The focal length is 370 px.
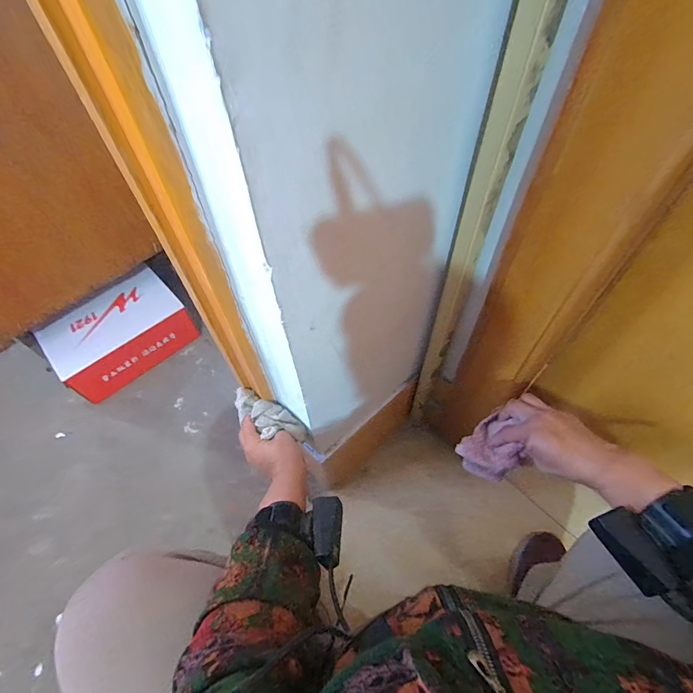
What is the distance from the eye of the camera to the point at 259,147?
21.5 centimetres

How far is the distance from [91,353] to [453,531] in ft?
3.060

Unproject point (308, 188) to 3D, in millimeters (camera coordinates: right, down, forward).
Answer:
(-26, -109, 256)

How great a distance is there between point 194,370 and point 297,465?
2.036 feet

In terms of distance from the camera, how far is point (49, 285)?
854 millimetres

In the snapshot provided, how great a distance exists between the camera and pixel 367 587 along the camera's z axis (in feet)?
2.419

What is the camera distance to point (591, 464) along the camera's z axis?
1.281 feet

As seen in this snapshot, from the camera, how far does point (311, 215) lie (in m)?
0.275

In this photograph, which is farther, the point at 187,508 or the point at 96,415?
the point at 96,415

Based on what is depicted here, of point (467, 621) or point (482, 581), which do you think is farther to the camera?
point (482, 581)

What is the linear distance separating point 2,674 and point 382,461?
0.796m

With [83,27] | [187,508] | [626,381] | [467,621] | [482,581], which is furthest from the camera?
[187,508]

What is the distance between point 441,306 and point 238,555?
41.0 centimetres

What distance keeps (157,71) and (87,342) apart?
89.7 cm

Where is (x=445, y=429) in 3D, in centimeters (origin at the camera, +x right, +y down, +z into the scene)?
(21.7, 18.0, 81.2)

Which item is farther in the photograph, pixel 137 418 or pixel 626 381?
pixel 137 418

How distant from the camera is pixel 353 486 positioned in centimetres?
82.2

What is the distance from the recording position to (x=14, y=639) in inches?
27.80

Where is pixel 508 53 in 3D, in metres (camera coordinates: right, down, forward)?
(0.127, -0.230, 0.293)

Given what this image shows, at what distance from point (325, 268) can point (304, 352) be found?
10.0cm

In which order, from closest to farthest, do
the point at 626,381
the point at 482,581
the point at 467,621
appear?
the point at 467,621, the point at 626,381, the point at 482,581

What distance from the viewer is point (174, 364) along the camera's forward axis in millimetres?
1004

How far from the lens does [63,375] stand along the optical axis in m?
0.863
